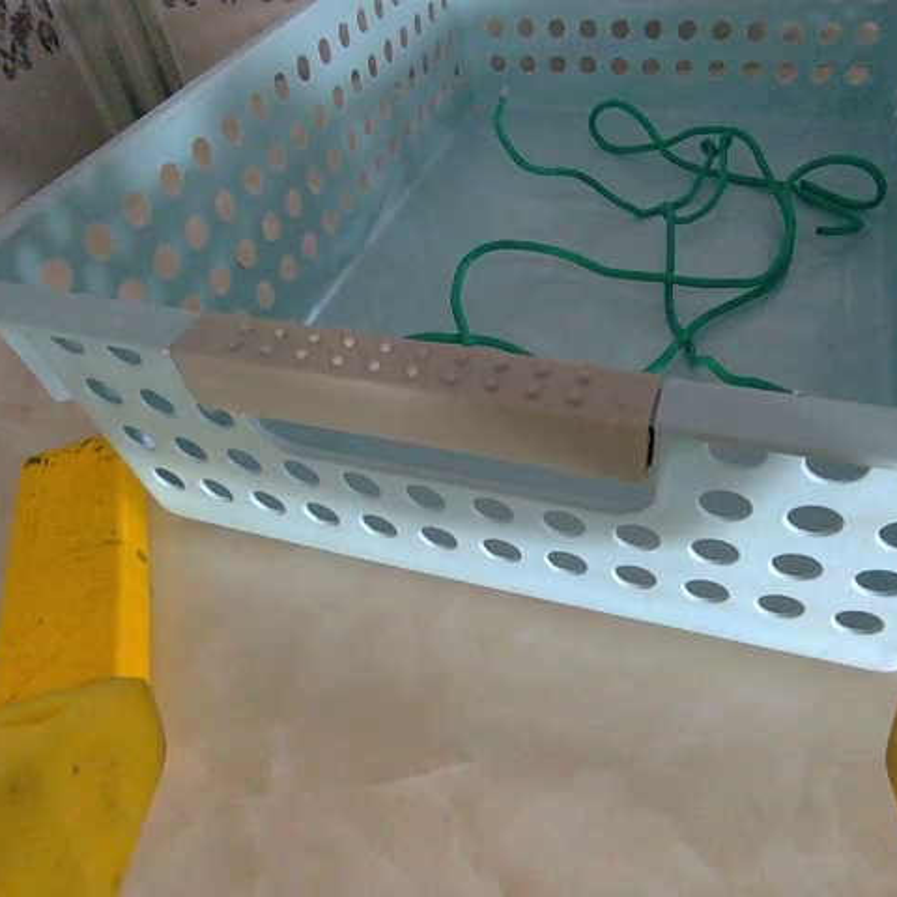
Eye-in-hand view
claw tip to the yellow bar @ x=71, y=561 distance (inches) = 5.5
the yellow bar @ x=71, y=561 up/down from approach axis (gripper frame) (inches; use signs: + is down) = 1.2
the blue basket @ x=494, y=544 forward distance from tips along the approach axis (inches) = 2.6
